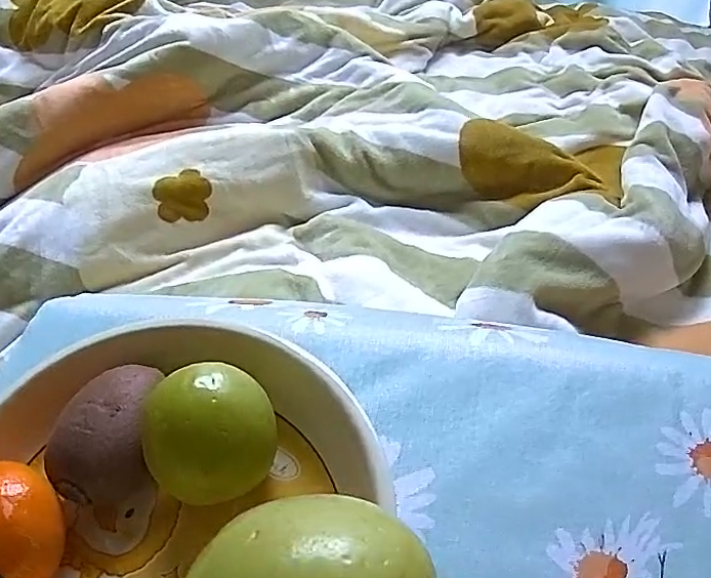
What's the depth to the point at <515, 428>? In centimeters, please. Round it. 25 centimeters.
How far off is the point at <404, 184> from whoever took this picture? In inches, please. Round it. 26 inches.
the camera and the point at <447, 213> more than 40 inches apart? Nope.
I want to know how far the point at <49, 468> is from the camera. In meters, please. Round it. 0.22 meters.
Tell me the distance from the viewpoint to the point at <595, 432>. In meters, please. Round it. 0.25 meters.
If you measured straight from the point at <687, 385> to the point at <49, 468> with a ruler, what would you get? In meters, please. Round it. 0.28 meters.
